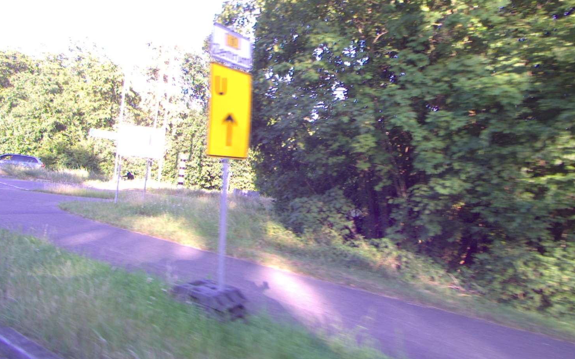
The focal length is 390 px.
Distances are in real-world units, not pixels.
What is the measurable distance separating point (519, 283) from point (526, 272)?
2.88 feet

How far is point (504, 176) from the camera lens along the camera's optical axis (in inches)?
248

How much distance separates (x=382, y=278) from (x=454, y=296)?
4.51ft

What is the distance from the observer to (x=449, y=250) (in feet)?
29.4

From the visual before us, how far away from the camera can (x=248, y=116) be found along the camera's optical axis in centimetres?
422

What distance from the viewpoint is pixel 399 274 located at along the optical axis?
770 centimetres

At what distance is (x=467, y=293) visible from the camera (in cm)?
663

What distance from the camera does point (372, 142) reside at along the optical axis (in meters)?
8.14

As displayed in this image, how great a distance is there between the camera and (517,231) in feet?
21.0

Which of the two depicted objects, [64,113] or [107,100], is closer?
[64,113]

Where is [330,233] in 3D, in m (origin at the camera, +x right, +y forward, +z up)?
(1.35, 12.12, -1.66)

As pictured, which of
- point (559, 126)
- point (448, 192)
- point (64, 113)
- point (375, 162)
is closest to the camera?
point (559, 126)

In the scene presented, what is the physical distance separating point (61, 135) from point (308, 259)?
48.6 m

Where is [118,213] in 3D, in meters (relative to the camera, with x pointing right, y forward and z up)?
(-5.15, 11.90, -1.01)

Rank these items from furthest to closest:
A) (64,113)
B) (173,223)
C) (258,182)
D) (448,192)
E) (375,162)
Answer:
(64,113) → (258,182) → (173,223) → (375,162) → (448,192)

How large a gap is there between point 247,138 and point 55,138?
50960 mm

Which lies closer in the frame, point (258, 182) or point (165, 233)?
point (165, 233)

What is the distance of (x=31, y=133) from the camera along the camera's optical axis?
46.3 m

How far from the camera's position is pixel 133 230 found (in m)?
9.52

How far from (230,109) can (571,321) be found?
18.6 feet

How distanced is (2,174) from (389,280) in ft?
86.8

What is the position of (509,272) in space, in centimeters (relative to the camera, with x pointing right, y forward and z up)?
(370, 627, -149)

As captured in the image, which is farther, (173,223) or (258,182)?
(258,182)
